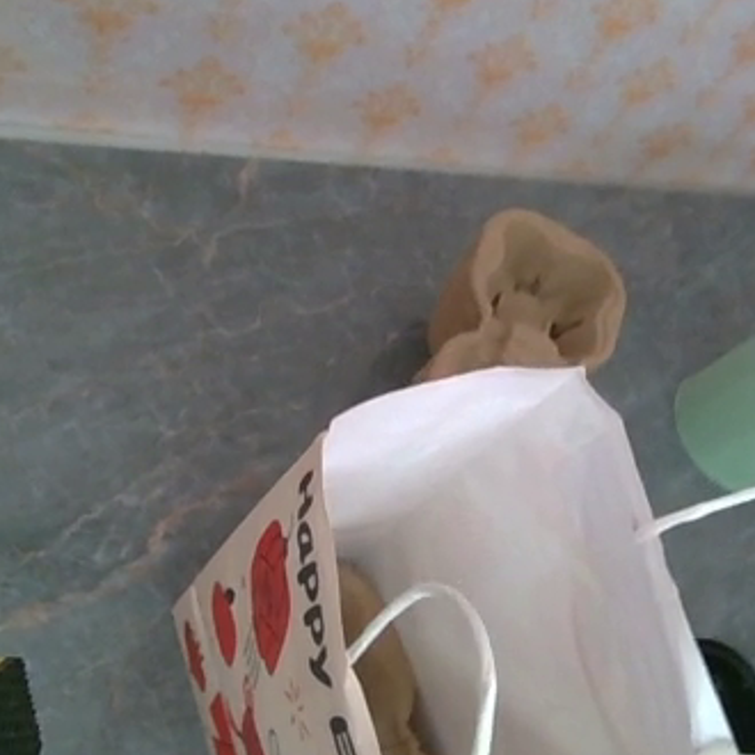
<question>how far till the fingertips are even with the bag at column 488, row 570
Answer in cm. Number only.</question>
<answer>25.3</answer>
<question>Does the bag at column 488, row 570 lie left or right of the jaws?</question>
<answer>right</answer>
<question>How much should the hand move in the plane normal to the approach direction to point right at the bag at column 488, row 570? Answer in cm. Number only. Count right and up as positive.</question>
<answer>[3.0, -18.5]</answer>
